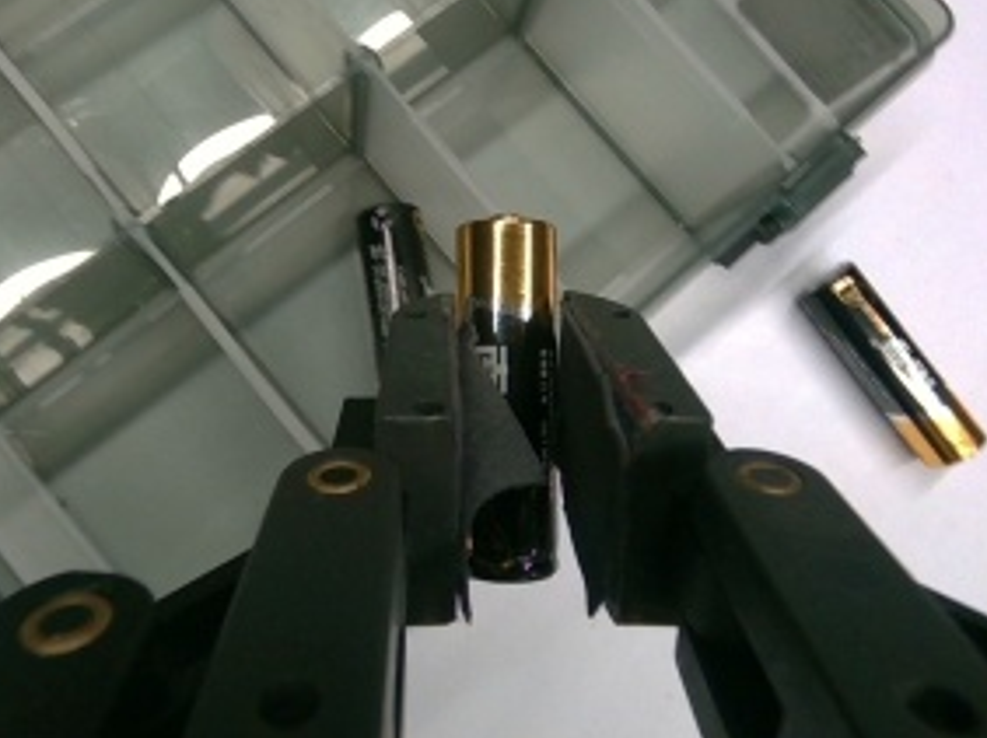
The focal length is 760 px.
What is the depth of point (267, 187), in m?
0.15
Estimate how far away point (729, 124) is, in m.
0.14
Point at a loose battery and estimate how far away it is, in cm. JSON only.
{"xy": [897, 365], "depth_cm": 16.4}
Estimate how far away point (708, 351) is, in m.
0.17
